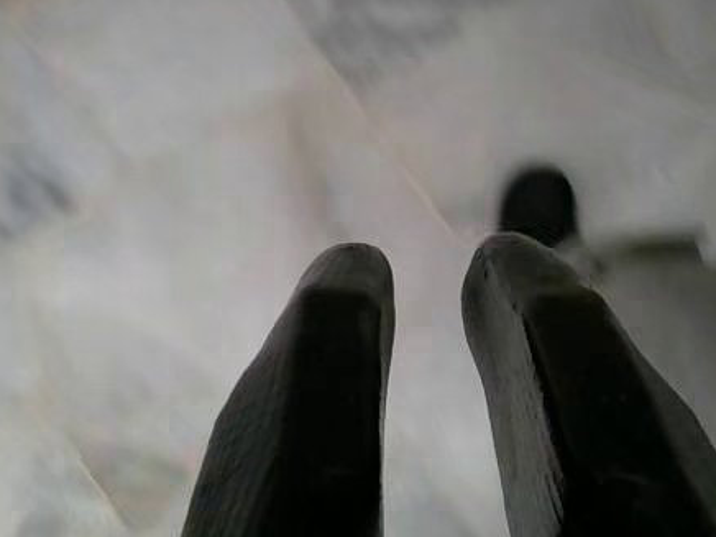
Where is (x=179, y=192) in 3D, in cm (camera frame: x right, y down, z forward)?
(-18.6, -7.9, 69.7)

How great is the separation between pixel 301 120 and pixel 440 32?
163mm

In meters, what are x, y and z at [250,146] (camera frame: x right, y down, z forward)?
(-0.110, -0.124, 0.675)

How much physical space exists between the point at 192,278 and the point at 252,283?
65 mm

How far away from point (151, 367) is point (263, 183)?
0.761ft

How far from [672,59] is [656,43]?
0.070 feet

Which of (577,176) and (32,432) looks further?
(32,432)

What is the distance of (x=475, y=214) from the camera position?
633 mm

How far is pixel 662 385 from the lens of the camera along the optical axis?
6.7cm

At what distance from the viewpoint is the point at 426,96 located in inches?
24.99

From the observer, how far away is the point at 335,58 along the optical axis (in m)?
0.650

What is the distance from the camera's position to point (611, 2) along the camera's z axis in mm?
591

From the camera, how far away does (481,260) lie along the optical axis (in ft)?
0.307

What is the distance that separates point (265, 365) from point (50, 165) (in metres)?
0.770

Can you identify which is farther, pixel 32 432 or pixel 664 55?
pixel 32 432

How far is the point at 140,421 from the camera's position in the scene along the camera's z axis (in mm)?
733

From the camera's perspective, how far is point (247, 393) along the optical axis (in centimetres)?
7.0

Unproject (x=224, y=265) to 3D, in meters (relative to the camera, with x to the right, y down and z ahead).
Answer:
(-0.138, -0.004, 0.694)

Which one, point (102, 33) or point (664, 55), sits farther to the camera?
point (102, 33)

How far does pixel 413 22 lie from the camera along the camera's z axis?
2.070 ft

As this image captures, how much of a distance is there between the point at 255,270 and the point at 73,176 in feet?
0.784
